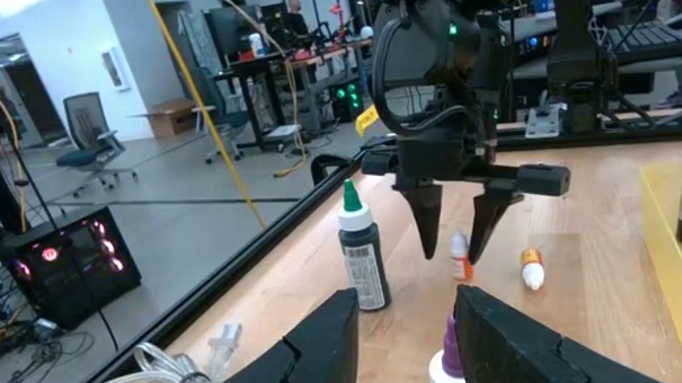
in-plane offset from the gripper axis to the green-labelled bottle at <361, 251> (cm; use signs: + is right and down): [-1.3, +8.9]
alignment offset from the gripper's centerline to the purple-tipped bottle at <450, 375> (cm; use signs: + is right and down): [+3.3, +9.0]
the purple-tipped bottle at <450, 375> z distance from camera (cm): 21.4
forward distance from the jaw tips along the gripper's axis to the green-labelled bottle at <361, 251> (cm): 23.3
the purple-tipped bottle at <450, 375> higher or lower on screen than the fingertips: lower
